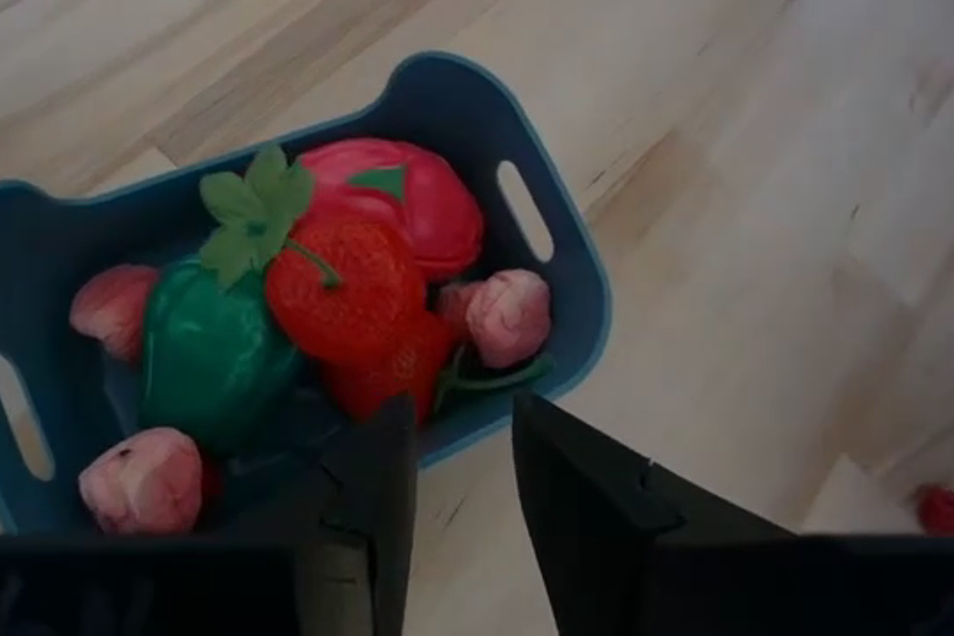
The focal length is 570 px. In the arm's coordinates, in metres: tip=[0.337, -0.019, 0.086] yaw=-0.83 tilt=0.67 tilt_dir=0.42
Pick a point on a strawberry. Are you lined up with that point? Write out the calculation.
Strawberry: at (341, 292)
Going straight down, the gripper lands at: (376, 451)
Offset right in the picture ≈ -0.021 m
Offset up in the picture ≈ 0.034 m
Picture right, in the arm's axes = (cos(yaw), sin(yaw)) = (cos(-0.83), sin(-0.83)) = (0.675, -0.738)
Picture up, in the arm's axes = (-sin(yaw), cos(yaw)) = (0.738, 0.675)
Move = offset right × picture right + offset up × picture up = -0.021 × (0.675, -0.738) + 0.034 × (0.738, 0.675) = (0.011, 0.038) m
New position = tip + move = (0.337, -0.019) + (0.011, 0.038) = (0.348, 0.019) m
Distance to move = √(0.011² + 0.038²) = 0.040 m
Lined up (within 0.02 m)? 0.040 ≥ 0.02, so no
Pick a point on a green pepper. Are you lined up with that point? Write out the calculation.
Green pepper: at (211, 355)
Going straight down, the gripper lands at: (376, 451)
Offset right in the picture ≈ -0.051 m
Offset up in the picture ≈ 0.021 m
Picture right, in the arm's axes = (cos(yaw), sin(yaw)) = (cos(-0.83), sin(-0.83)) = (0.675, -0.738)
Picture up, in the arm's axes = (-sin(yaw), cos(yaw)) = (0.738, 0.675)
Move = offset right × picture right + offset up × picture up = -0.051 × (0.675, -0.738) + 0.021 × (0.738, 0.675) = (-0.019, 0.052) m
New position = tip + move = (0.337, -0.019) + (-0.019, 0.052) = (0.318, 0.033) m
Distance to move = √((-0.019)² + 0.052²) = 0.055 m
Lined up (within 0.02 m)? 0.055 ≥ 0.02, so no
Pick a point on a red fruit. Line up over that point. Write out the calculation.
Red fruit: at (417, 196)
Going straight down, the gripper lands at: (376, 451)
Offset right in the picture ≈ 0.001 m
Offset up in the picture ≈ 0.069 m
Picture right, in the arm's axes = (cos(yaw), sin(yaw)) = (cos(-0.83), sin(-0.83)) = (0.675, -0.738)
Picture up, in the arm's axes = (-sin(yaw), cos(yaw)) = (0.738, 0.675)
Move = offset right × picture right + offset up × picture up = 0.001 × (0.675, -0.738) + 0.069 × (0.738, 0.675) = (0.052, 0.046) m
New position = tip + move = (0.337, -0.019) + (0.052, 0.046) = (0.389, 0.027) m
Distance to move = √(0.052² + 0.046²) = 0.069 m
Lined up to begin with (within 0.02 m)? 0.069 ≥ 0.02, so no
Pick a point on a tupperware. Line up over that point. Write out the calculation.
Tupperware: at (550, 265)
Going straight down, the gripper lands at: (376, 451)
Offset right in the picture ≈ 0.043 m
Offset up in the picture ≈ 0.053 m
Picture right, in the arm's axes = (cos(yaw), sin(yaw)) = (cos(-0.83), sin(-0.83)) = (0.675, -0.738)
Picture up, in the arm's axes = (-sin(yaw), cos(yaw)) = (0.738, 0.675)
Move = offset right × picture right + offset up × picture up = 0.043 × (0.675, -0.738) + 0.053 × (0.738, 0.675) = (0.068, 0.004) m
New position = tip + move = (0.337, -0.019) + (0.068, 0.004) = (0.405, -0.015) m
Distance to move = √(0.068² + 0.004²) = 0.068 m
Lined up to begin with (within 0.02 m)? 0.068 ≥ 0.02, so no
